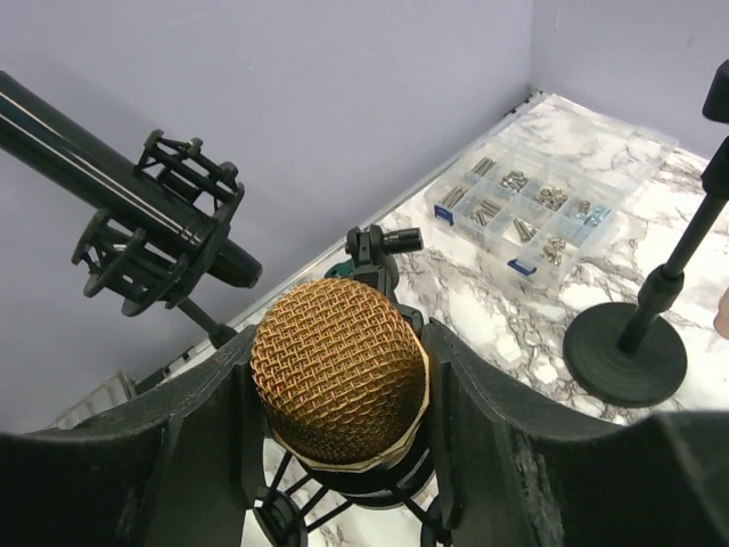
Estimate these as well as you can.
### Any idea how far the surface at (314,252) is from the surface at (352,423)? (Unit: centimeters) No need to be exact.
~55 centimeters

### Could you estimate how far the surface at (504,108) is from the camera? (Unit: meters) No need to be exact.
~0.72 meters

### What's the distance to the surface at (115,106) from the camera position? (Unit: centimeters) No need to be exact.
~38 centimeters

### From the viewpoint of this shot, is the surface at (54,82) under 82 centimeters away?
yes

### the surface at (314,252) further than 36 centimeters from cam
yes

